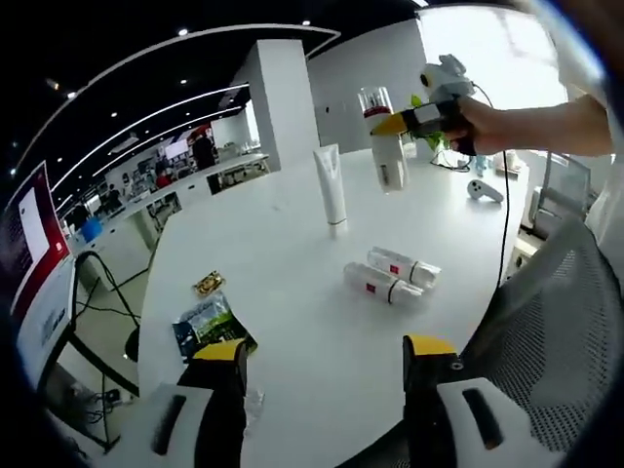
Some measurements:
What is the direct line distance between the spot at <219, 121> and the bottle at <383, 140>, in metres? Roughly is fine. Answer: 5.90 metres
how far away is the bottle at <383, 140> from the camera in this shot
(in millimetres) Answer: 249 millimetres
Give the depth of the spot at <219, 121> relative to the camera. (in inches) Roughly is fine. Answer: 170 inches
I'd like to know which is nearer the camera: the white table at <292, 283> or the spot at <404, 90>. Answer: The white table at <292, 283>
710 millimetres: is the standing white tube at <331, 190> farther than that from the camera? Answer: No
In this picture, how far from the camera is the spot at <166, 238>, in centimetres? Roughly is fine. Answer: 61 centimetres
